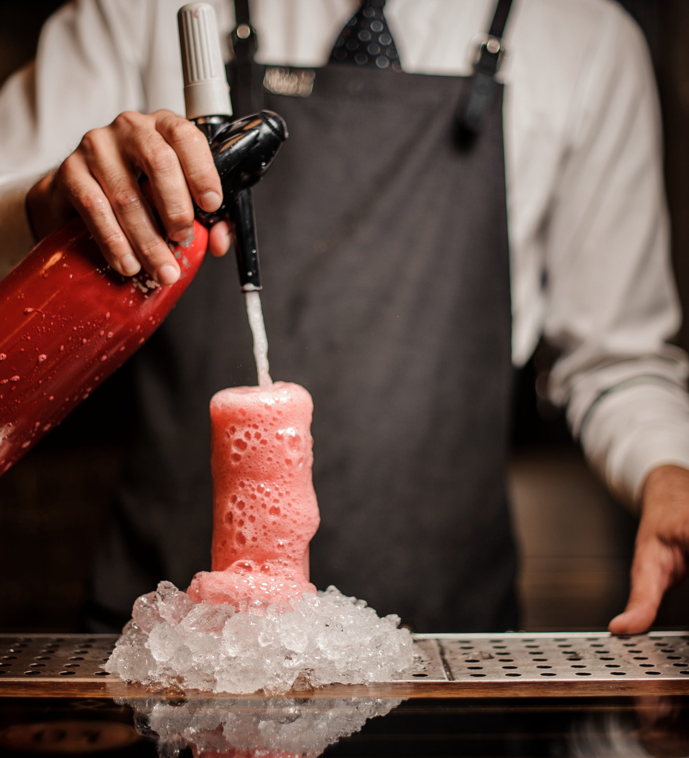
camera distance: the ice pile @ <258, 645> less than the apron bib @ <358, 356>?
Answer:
yep
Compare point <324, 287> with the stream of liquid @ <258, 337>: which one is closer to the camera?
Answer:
the stream of liquid @ <258, 337>
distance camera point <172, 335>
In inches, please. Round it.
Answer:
41 inches
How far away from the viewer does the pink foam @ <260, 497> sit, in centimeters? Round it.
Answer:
73 centimeters
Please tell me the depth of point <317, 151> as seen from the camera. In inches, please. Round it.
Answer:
41 inches
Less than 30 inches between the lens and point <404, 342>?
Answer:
nope
